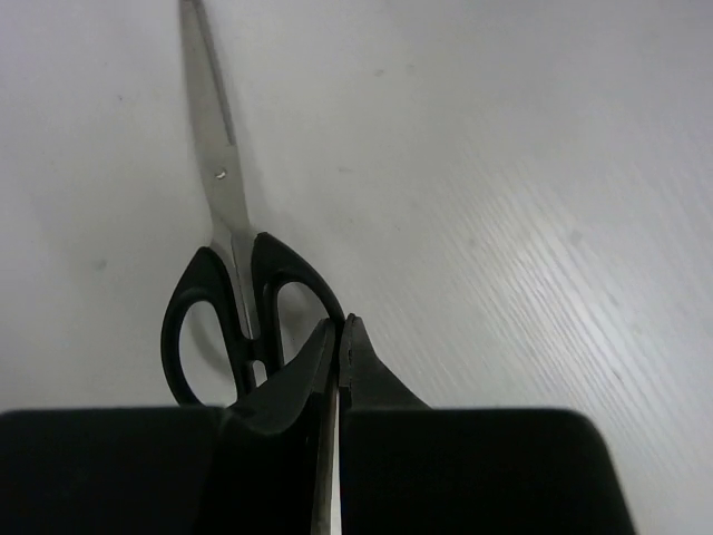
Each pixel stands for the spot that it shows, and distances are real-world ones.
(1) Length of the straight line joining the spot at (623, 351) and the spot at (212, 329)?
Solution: I'd say 16.2 cm.
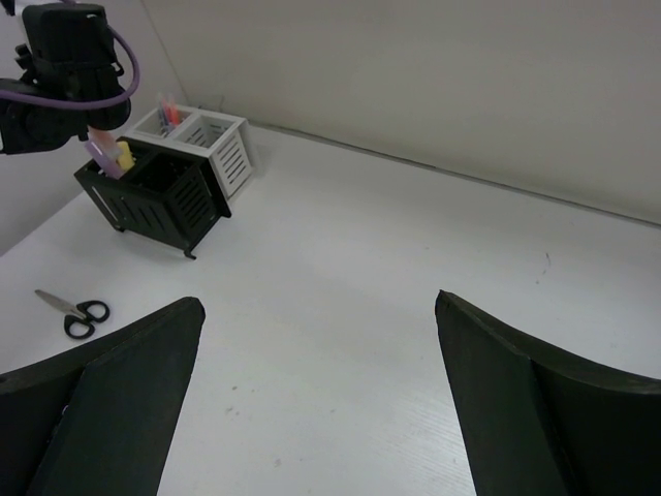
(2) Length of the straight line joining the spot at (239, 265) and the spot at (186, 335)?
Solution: I'd say 52.2 cm.
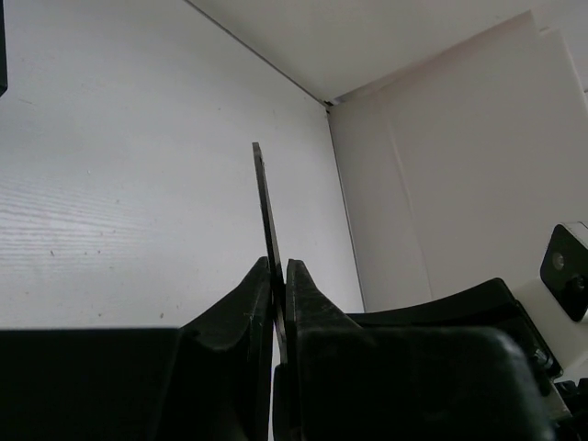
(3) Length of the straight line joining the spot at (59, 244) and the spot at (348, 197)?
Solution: I'd say 76.2 cm.
